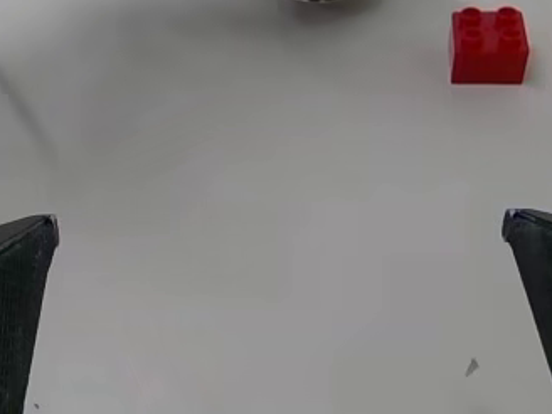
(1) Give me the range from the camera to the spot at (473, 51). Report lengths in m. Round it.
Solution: Its depth is about 0.29 metres.
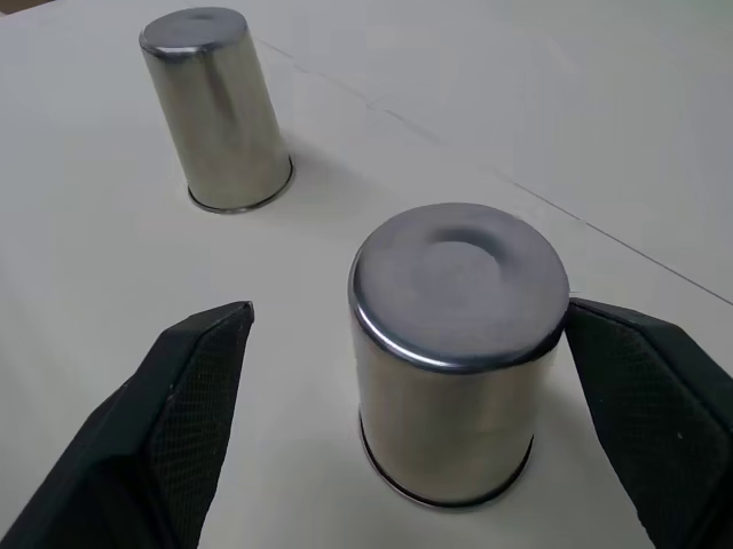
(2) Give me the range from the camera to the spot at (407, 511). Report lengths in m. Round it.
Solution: Its depth is about 0.14 metres.
